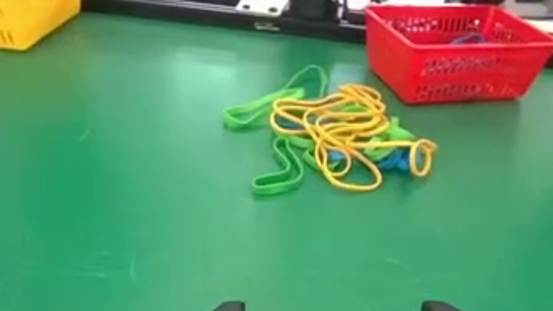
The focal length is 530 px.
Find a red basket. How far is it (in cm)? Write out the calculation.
Location: (436, 70)
Edges: (368, 54), (550, 54)
Apparent size = 550 - 368 = 182 px
Physical size: about 16.0 cm
Distance from the camera = focal length * physical size / apparent size = 530 * 16.0 / 182 = 46.6 cm
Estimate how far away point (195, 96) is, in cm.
44.5
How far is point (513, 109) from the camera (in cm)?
47.8
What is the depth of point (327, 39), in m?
0.57
